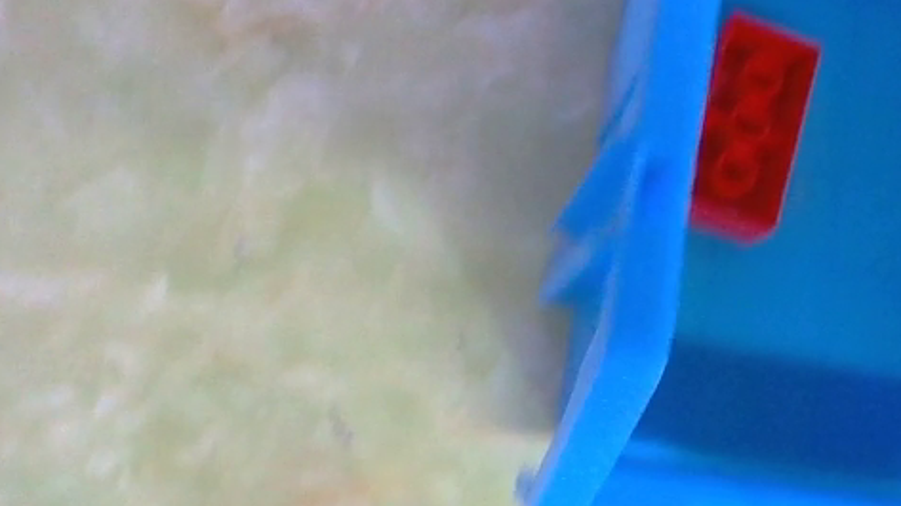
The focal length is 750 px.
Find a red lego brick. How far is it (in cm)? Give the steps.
Position in the image: (764, 75)
Edge pixels: (723, 234), (774, 29)
Span in the image = √((774 − 723)² + (234 − 29)²) = 211 px
Physical span ≈ 6.7 cm
Depth = focal length × physical span / span in the image = 750 × 6.7 / 211 = 23.8 cm
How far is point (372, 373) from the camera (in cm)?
22.8
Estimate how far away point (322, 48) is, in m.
0.238
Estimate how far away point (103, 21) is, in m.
0.228
